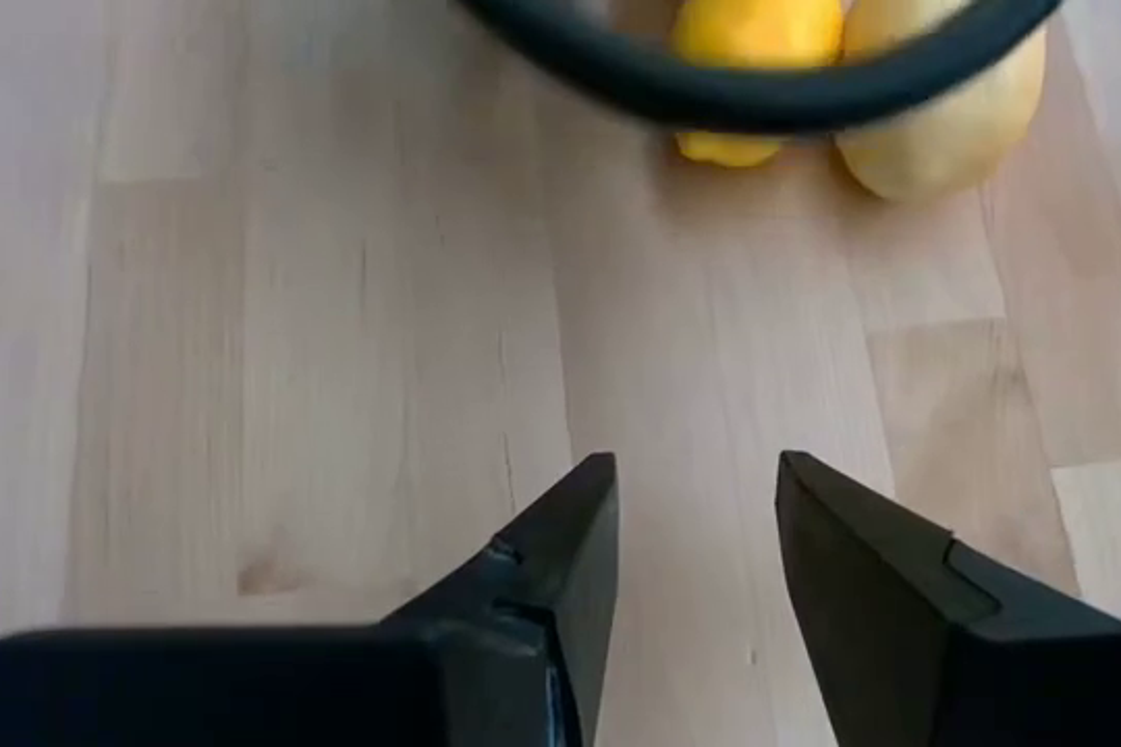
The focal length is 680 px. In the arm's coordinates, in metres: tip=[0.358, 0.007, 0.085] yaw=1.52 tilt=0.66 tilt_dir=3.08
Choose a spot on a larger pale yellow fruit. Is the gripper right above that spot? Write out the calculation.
Larger pale yellow fruit: pixel (931, 152)
Spot straight below the gripper: (660, 526)
Gap right in the image ≈ 0.073 m
Gap up in the image ≈ 0.098 m
Image right, in the arm's axes = (cos(yaw), sin(yaw)) = (cos(1.52), sin(1.52)) = (0.051, 0.999)
Image up, in the arm's axes = (-sin(yaw), cos(yaw)) = (-0.999, 0.051)
Move = gap right × image right + gap up × image up = 0.073 × (0.051, 0.999) + 0.098 × (-0.999, 0.051) = (-0.094, 0.078) m
New position = tip + move = (0.358, 0.007) + (-0.094, 0.078) = (0.264, 0.085) m
Length of the move = √((-0.094)² + 0.078²) = 0.122 m
Lined up (within 0.02 m)? 0.122 ≥ 0.02, so no
